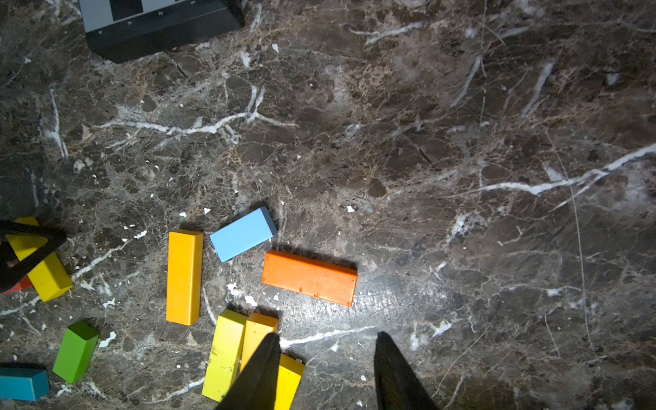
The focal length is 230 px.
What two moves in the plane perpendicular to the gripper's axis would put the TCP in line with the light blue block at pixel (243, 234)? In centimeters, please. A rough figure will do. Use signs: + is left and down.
[8, 3]
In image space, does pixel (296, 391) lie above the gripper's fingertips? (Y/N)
N
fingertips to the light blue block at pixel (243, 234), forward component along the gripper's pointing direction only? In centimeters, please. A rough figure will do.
12
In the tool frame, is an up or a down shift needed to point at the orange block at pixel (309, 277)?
down
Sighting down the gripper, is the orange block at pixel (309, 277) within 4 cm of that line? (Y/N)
N
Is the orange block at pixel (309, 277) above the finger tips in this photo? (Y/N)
Y
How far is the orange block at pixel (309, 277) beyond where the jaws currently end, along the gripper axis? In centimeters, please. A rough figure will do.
10
